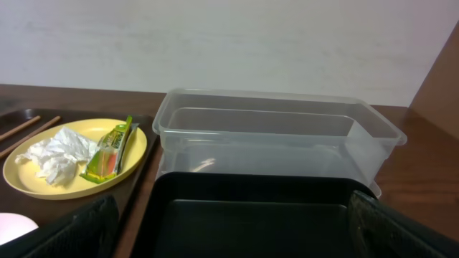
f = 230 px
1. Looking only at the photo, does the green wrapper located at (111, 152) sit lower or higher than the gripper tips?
The green wrapper located at (111, 152) is higher in the photo.
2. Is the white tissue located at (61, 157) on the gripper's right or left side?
Compared with the jaws, the white tissue located at (61, 157) is off to the left.
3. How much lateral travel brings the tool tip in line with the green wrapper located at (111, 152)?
Relative to the jaws, the side-to-side position of the green wrapper located at (111, 152) is 6.9 in to the left.
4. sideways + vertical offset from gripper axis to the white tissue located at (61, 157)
To center the white tissue located at (61, 157) on the tool axis, the gripper moves 9.2 in to the left and 3.9 in down.
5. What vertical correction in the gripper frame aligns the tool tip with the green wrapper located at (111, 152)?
The up/down offset of the green wrapper located at (111, 152) from the tool axis, in the gripper's own frame, is 4.2 in down.
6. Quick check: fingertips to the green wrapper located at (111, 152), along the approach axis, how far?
The forward distance from the fingertips along the tool axis to the green wrapper located at (111, 152) is 9.0 in.
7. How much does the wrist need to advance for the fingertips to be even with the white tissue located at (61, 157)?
The forward offset of the white tissue located at (61, 157) from the gripper's fingertips along the tool axis is 8.0 in.
